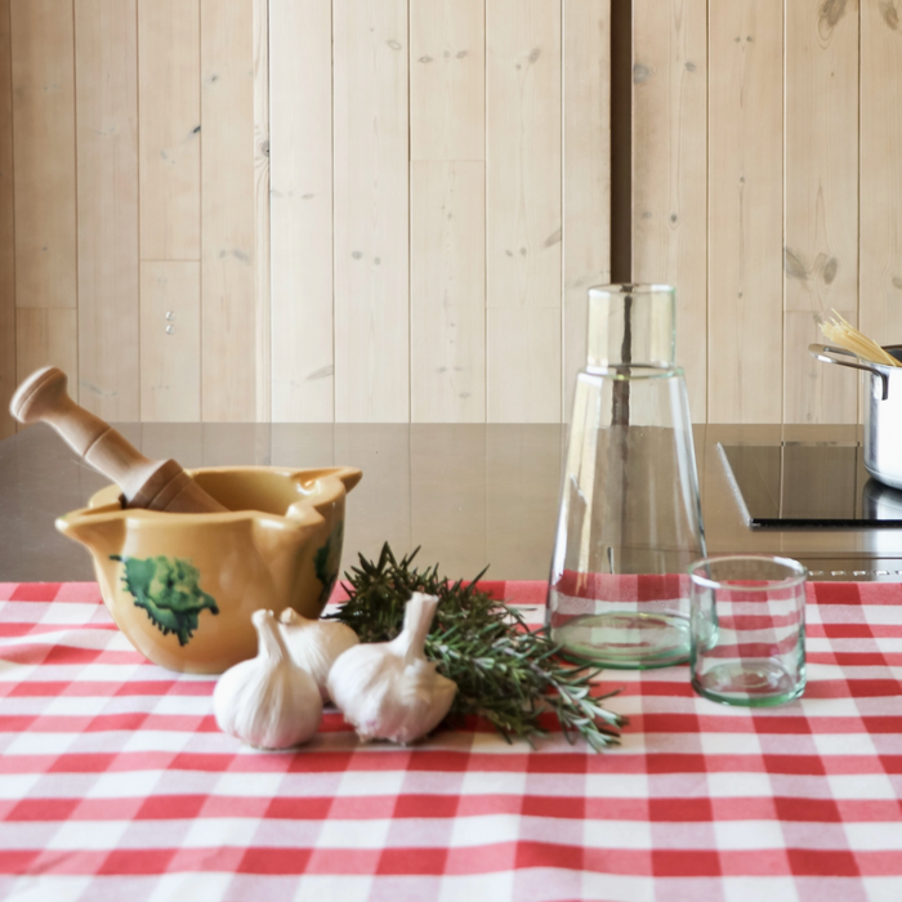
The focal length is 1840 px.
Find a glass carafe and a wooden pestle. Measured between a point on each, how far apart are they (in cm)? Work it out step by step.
Glass carafe: at (628, 491), depth ≈ 106.7 cm
Wooden pestle: at (110, 449), depth ≈ 108.7 cm
Gap in the image plane ≈ 30.4 cm
Depth gap = 108.7 − 106.7 = 2.0 cm
Straight-line distance = √(gap in the image plane² + depth gap²) = √(30.4² + 2.0²) = 30.5 cm
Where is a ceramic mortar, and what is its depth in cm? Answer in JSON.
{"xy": [217, 559], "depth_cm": 102.9}
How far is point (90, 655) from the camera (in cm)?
111.5
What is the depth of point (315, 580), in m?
1.067
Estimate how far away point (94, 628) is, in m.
1.161
